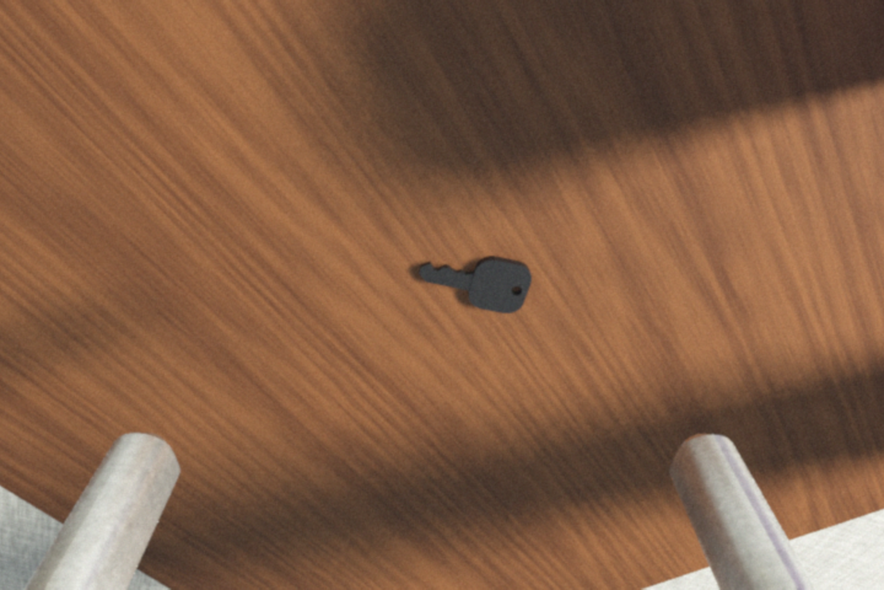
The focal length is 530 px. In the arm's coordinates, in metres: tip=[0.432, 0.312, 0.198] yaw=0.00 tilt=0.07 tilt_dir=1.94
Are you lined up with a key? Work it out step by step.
Key: pixel (485, 282)
Spot straight below the gripper: (437, 215)
Error right in the picture ≈ 0.017 m
Error up in the picture ≈ -0.023 m
Picture right, in the arm's axes = (cos(yaw), sin(yaw)) = (cos(0.00), sin(0.00)) = (1.000, 0.000)
Picture up, in the arm's axes = (-sin(yaw), cos(yaw)) = (0.000, 1.000)
Move = error right · picture right + error up · picture up = 0.017 · (1.000, 0.000) + (-0.023) · (0.000, 1.000) = (0.017, -0.023) m
New position = tip + move = (0.432, 0.312) + (0.017, -0.023) = (0.449, 0.289) m
Length of the move = √(0.017² + (-0.023)²) = 0.029 m
Lined up (within 0.02 m)? 0.029 ≥ 0.02, so no
